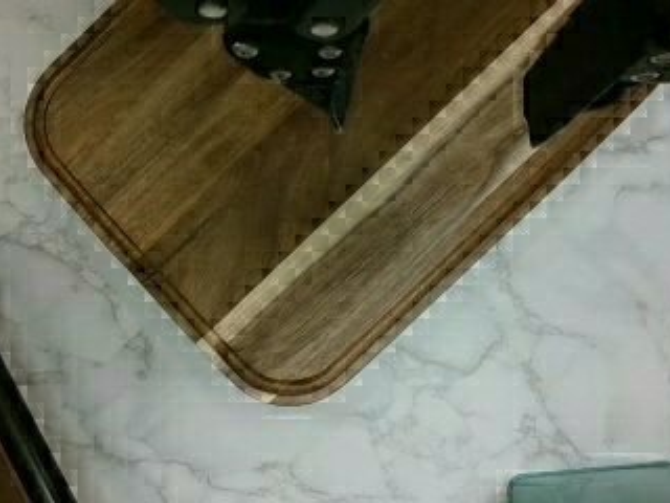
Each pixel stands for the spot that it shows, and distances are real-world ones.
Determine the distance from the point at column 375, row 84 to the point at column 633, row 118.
The actual distance between the point at column 375, row 84 and the point at column 633, row 118 is close to 17.9 centimeters.
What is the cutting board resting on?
The cutting board is on a marble-patterned surface.
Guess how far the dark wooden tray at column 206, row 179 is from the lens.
Measured from the camera, the dark wooden tray at column 206, row 179 is 44.7 centimeters away.
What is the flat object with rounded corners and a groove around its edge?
a cutting board
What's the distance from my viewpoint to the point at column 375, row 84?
The point at column 375, row 84 lies at roughly 44.5 centimeters from the camera.
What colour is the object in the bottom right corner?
teal
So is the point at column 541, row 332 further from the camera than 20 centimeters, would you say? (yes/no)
Yes.
